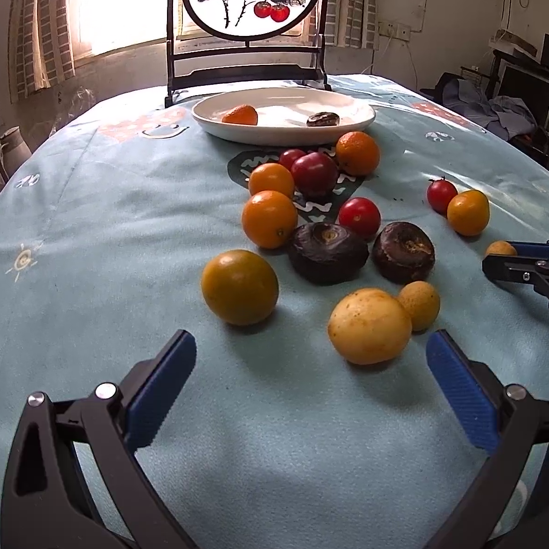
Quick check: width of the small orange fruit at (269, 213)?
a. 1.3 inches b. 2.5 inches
a
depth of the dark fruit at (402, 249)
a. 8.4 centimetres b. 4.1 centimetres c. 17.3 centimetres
c
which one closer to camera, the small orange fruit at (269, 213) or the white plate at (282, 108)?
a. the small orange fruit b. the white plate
a
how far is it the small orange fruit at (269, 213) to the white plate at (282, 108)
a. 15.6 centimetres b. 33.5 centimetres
b
